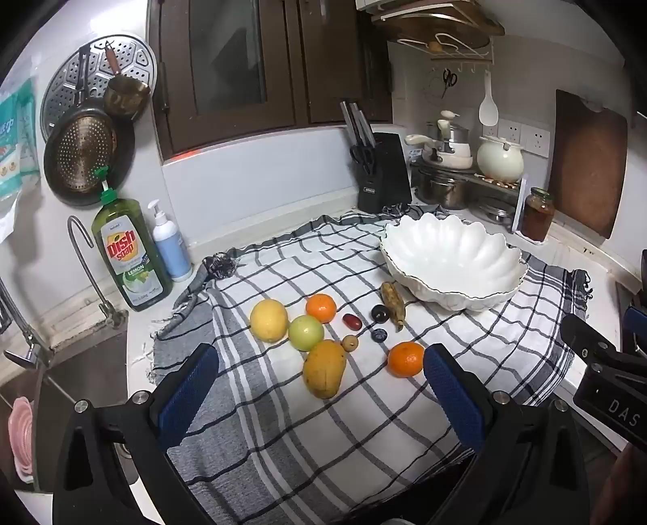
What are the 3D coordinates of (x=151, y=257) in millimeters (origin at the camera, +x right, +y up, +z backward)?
(-328, 34, -400)

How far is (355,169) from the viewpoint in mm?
704

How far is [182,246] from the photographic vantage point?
472 mm

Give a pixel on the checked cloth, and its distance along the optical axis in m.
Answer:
(283, 436), 0.230 m

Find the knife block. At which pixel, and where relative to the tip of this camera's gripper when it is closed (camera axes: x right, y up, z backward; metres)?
[384,174], offset (0.172, 0.305, -0.486)

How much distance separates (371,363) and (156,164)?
1.799 ft

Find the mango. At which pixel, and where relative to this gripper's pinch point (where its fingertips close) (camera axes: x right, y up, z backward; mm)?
[324, 368], offset (5, -72, -140)

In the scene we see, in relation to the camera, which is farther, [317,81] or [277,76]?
[317,81]

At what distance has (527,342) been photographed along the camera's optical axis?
0.914 ft

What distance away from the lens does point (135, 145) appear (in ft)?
1.163

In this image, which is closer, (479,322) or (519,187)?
(479,322)

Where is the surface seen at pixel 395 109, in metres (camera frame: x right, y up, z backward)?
(0.271, 0.602, -0.731)

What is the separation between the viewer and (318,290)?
1.423ft

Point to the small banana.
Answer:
[392,299]

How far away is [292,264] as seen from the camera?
504mm

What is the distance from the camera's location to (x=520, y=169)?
0.505 m

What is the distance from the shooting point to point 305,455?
211 mm

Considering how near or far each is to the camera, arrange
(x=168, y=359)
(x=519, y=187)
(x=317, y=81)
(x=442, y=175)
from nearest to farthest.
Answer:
(x=168, y=359) < (x=519, y=187) < (x=317, y=81) < (x=442, y=175)

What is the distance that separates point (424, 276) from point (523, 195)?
0.407m

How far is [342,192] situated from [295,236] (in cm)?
22.8

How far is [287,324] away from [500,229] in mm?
662
